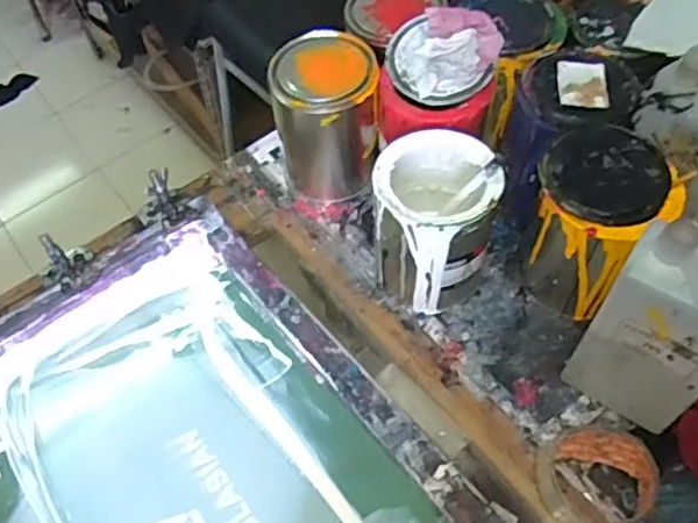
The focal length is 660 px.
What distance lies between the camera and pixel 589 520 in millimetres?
549

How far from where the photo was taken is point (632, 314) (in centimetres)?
48.6

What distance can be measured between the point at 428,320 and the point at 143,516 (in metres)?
0.315

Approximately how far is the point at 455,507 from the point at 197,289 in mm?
331

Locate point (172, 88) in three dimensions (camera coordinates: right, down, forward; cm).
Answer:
(-44.0, -43.2, 162.5)

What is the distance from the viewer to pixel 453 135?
599mm

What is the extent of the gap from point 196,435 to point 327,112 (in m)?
0.321

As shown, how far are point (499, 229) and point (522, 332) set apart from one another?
0.397ft

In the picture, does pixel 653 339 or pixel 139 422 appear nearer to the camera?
pixel 653 339

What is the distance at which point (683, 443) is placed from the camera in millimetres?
569

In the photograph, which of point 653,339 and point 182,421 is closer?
point 653,339

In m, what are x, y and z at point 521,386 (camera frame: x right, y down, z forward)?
(0.159, 0.115, 0.613)

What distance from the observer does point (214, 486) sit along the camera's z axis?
551 millimetres

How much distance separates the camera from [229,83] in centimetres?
115.5

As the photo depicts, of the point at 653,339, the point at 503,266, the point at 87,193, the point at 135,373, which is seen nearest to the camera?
the point at 653,339

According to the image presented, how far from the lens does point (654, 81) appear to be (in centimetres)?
55.6

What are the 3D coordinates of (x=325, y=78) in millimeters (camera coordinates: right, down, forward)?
(-23, -179, 641)

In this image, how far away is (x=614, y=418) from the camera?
596 mm

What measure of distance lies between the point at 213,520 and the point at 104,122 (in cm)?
160.6

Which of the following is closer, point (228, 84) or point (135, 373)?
point (135, 373)

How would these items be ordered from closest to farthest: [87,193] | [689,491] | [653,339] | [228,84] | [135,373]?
[653,339] → [689,491] → [135,373] → [228,84] → [87,193]

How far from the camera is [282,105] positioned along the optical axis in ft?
2.119

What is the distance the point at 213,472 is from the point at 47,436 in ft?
0.538
